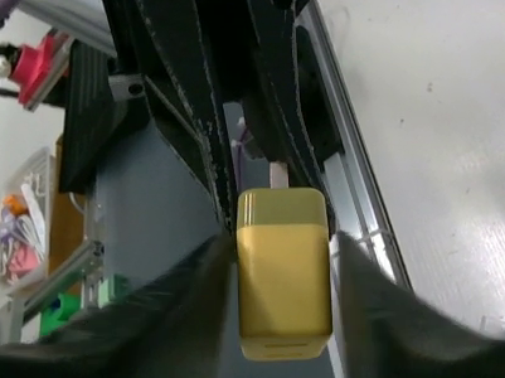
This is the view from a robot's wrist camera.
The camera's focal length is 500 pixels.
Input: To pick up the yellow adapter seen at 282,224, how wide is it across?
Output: 2.5 centimeters
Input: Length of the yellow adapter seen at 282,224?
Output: 4.9 centimeters
